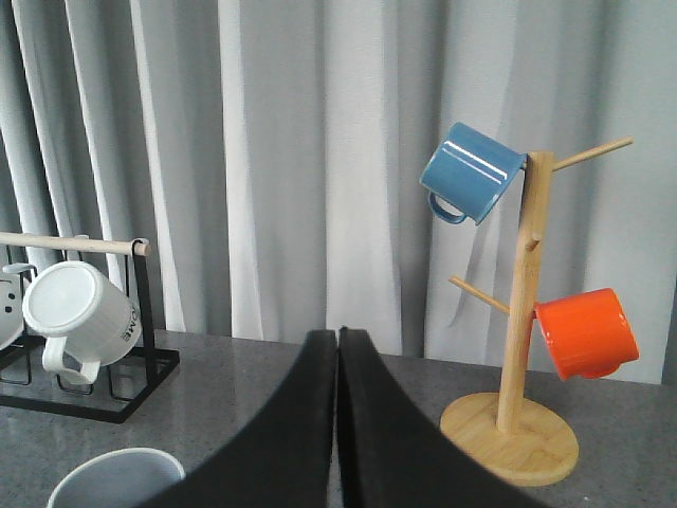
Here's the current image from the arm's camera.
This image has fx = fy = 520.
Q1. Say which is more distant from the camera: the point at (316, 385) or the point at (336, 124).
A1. The point at (336, 124) sits farther back.

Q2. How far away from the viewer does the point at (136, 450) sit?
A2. Somewhere near 14.7 in.

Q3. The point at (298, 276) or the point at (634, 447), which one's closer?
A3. The point at (634, 447), by the look of it.

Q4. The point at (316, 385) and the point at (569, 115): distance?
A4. Close to 23.0 in.

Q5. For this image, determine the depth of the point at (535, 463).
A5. 19.0 in or so.

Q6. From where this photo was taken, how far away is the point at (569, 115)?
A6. 23.0 in.

